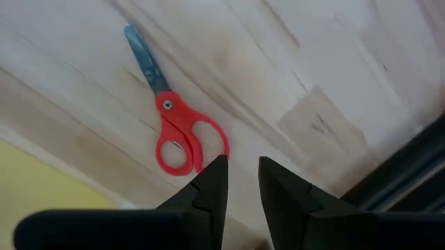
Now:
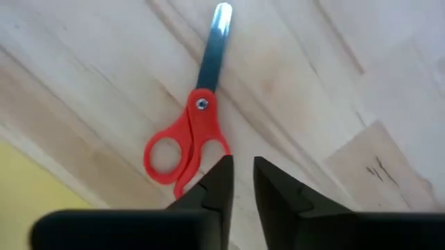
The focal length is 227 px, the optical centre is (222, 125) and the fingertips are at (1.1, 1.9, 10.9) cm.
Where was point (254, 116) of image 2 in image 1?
[214, 92]
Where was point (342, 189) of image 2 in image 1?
[293, 145]
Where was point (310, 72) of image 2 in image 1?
[256, 50]
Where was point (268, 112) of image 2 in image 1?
[226, 87]
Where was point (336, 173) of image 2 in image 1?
[287, 132]
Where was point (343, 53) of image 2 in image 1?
[281, 31]
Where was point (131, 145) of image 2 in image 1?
[116, 131]
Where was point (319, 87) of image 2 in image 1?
[265, 62]
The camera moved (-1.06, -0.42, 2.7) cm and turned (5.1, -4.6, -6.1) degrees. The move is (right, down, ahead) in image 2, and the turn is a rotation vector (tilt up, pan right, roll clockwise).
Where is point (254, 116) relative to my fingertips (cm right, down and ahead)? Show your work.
Same point in image 1: (214, 92)
Lens distortion: small
Without the rotation = (214, 92) rotated by (-5.1, 4.6, 6.1) degrees = (235, 113)
Parallax in x = 235 − 254 = -19 px
Pixels from centre = 235 − 222 = 13 px
Depth = (focal length × move right − pixels from centre × move ahead) ÷ parallax = (227 × (-1.06) − 13 × 2.7) ÷ (-19) = (-240.62 − 35.1) ÷ (-19) = -275.72 ÷ (-19) = 14.5 cm
Right of the camera = (x − centre x) × depth ÷ focal length = (254 − 222) × 14.5 ÷ 227 = 2.0 cm
Down from the camera = (y − centre y) × depth ÷ focal length = (116 − 125) × 14.5 ÷ 227 = -0.6 cm
From the fingertips = (right, down, depth) − fingertips = (2.0, -0.6, 14.5) − (1.1, 1.9, 10.9) = (0.9, -2.5, 3.6) cm
Is that point where the fingertips would close? no
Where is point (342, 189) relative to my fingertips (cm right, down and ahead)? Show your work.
Same point in image 1: (293, 145)
Lens distortion: small
Without the rotation = (293, 145) rotated by (-5.1, 4.6, 6.1) degrees = (311, 175)
Parallax in x = 311 − 342 = -31 px
Pixels from centre = 311 − 222 = 89 px
Depth = (focal length × move right − pixels from centre × move ahead) ÷ parallax = (227 × (-1.06) − 89 × 2.7) ÷ (-31) = (-240.62 − 240.3) ÷ (-31) = -480.92 ÷ (-31) = 15.5 cm
Right of the camera = (x − centre x) × depth ÷ focal length = (342 − 222) × 15.5 ÷ 227 = 8.2 cm
Down from the camera = (y − centre y) × depth ÷ focal length = (189 − 125) × 15.5 ÷ 227 = 4.4 cm
From the fingertips = (right, down, depth) − fingertips = (8.2, 4.4, 15.5) − (1.1, 1.9, 10.9) = (7.1, 2.5, 4.6) cm
Is that point where the fingertips would close? no
